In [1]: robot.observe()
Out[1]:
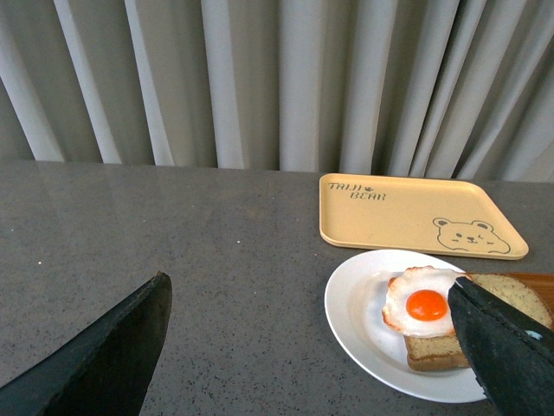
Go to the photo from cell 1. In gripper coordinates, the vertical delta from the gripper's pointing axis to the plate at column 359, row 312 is 9.0 inches down.
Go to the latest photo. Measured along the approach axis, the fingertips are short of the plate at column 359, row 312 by 8.2 inches.
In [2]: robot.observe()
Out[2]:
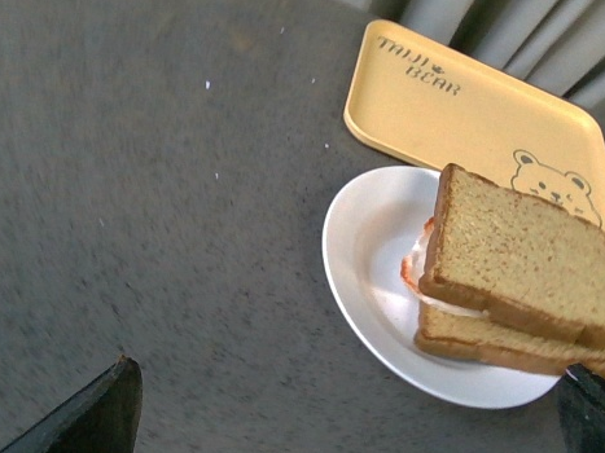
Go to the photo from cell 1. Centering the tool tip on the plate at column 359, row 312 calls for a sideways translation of 3.4 inches to the right.
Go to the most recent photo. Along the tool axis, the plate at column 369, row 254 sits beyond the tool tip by 10.2 inches.
